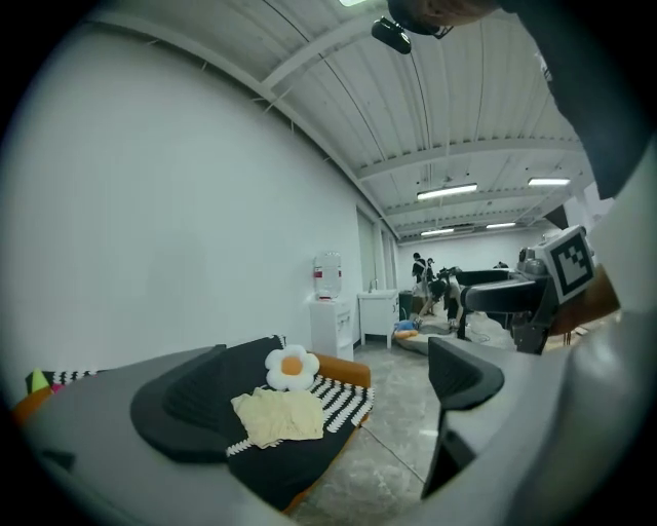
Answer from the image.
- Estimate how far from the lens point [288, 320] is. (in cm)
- ~118 cm
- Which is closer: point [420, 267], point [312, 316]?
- point [312, 316]
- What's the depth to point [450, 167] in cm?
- ~220 cm
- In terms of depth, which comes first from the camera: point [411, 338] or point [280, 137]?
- point [280, 137]
